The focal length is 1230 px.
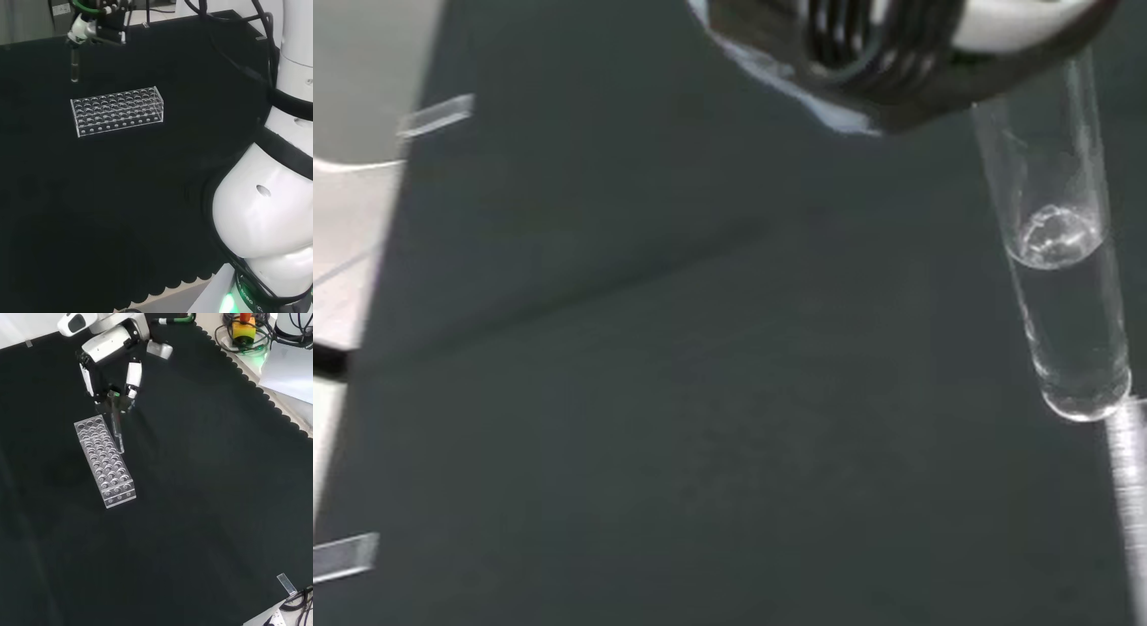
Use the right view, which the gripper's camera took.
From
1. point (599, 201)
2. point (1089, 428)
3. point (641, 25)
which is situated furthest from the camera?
point (641, 25)

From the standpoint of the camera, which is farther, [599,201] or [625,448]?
[599,201]

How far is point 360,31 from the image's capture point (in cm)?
131.6

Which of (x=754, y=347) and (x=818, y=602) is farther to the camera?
(x=754, y=347)

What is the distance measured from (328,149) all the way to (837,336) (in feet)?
4.014

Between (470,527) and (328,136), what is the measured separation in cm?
112.6

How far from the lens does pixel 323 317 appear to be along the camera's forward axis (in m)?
1.705

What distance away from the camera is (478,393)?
22.40 inches

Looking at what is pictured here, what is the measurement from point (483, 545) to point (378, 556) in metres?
0.056

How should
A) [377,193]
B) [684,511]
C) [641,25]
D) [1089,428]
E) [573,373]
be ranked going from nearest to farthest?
1. [1089,428]
2. [684,511]
3. [573,373]
4. [641,25]
5. [377,193]

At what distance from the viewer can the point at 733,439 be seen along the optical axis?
48.2 centimetres

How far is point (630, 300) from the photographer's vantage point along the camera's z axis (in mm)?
557

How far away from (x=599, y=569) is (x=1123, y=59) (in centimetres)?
29.2

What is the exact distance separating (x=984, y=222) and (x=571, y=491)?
7.83 inches

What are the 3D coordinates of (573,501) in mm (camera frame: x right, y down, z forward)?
(-63, 76, 503)

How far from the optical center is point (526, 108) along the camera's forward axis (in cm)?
68.7

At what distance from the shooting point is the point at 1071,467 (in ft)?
1.328

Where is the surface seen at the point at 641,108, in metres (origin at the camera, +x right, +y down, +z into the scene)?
(-0.044, -0.104, 0.637)

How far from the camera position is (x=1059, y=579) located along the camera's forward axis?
384mm

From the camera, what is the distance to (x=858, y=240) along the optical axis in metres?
0.512

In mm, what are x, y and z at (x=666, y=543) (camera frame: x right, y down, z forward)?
(-24, 87, 467)

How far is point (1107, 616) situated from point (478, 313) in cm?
34.4

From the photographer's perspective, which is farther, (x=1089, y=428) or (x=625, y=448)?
(x=625, y=448)
